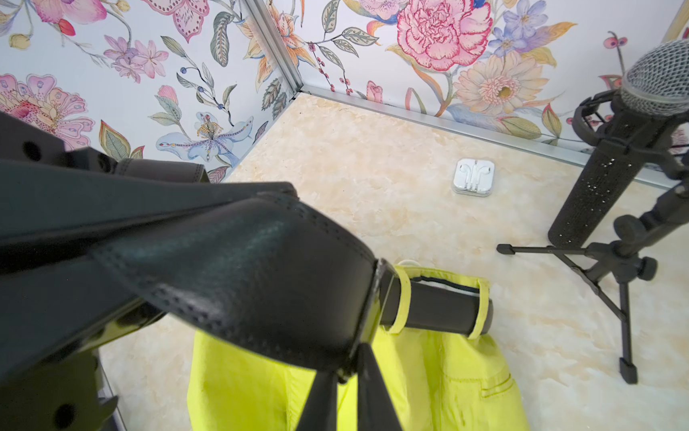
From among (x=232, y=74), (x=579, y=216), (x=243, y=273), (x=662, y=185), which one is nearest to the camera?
(x=243, y=273)

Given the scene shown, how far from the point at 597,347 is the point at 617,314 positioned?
0.052 m

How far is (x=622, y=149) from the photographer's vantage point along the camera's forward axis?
0.215 m

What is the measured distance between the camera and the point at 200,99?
632 mm

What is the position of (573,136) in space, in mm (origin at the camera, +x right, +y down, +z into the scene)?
(359, -116, 416)

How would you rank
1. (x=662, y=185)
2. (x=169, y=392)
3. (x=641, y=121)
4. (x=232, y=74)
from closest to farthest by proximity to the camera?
(x=641, y=121) < (x=662, y=185) < (x=169, y=392) < (x=232, y=74)

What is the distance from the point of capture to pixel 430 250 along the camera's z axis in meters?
0.419

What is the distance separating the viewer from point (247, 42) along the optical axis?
66.0cm

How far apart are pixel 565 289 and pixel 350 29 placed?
1.738 feet

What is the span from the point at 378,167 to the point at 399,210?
103 millimetres

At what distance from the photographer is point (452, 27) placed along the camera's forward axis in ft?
1.302

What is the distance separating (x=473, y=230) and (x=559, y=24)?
26.2cm

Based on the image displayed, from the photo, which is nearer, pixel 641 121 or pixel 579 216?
pixel 641 121

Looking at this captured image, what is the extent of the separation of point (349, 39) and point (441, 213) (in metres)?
0.371

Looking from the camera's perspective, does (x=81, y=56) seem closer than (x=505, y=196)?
No

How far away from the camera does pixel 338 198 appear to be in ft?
1.722

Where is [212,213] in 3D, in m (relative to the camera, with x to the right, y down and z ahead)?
(-0.035, -0.001, 0.072)

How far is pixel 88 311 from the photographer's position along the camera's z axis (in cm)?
6.2

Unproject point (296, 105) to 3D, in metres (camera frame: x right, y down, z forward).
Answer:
(-0.126, -0.275, 0.712)

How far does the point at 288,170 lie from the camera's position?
1.992 feet

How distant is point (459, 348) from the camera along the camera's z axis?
10.21 inches

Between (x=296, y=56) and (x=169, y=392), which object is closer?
(x=169, y=392)

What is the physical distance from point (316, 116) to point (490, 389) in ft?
1.951
